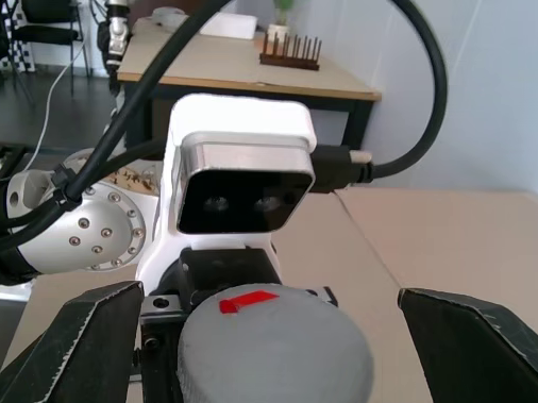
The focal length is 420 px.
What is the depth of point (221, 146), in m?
0.124
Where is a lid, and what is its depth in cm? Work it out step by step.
Pixel: (273, 368)
Edge pixels: (179, 349), (370, 390)
Span in the image = sqrt((370 - 179)^2 + (390 - 349)^2) = 195 px
Physical span ≈ 4.4 cm
Depth = focal length * physical span / span in the image = 420 * 4.4 / 195 = 9.5 cm
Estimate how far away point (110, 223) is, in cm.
22.5
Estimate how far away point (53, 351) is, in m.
0.065
